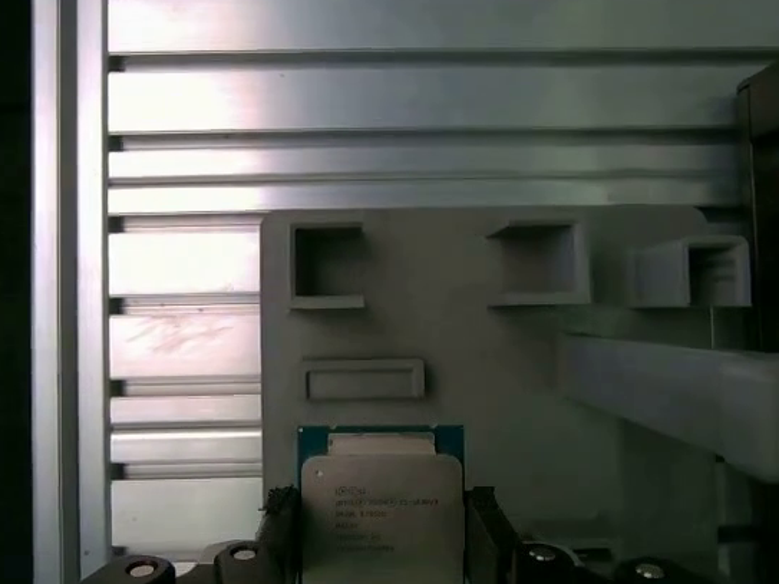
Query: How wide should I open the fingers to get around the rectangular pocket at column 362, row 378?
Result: 1.8 centimeters
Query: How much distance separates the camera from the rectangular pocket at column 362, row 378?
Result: 25.8 centimeters
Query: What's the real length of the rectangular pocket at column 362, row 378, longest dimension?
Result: 5.4 centimeters
